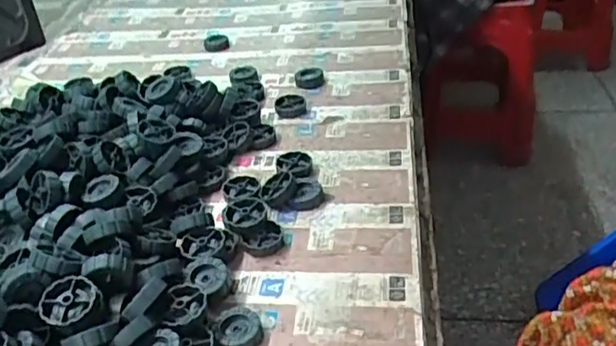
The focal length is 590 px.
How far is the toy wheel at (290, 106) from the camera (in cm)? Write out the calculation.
Edges: (274, 106), (306, 106)
True span ≈ 3.8 cm
Span in the image = 306 - 274 = 32 px
Depth = focal length · true span / span in the image = 590 · 3.8 / 32 = 70.1 cm
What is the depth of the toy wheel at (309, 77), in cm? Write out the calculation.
Edges: (294, 78), (324, 78)
True span ≈ 3.7 cm
Span in the image = 324 - 294 = 30 px
Depth = focal length · true span / span in the image = 590 · 3.7 / 30 = 72.8 cm
